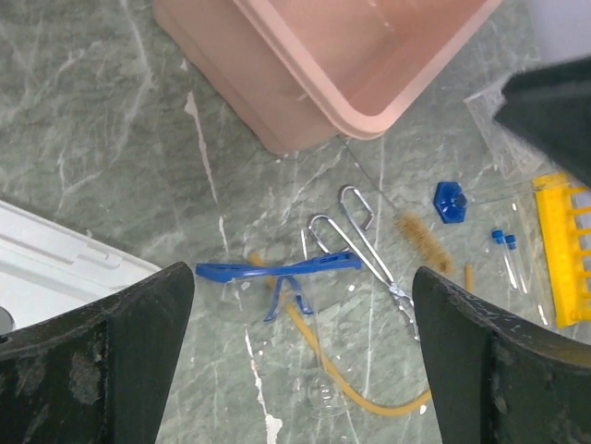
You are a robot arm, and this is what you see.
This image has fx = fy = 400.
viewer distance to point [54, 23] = 314 millimetres
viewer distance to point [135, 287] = 117 millimetres
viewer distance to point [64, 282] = 280 millimetres
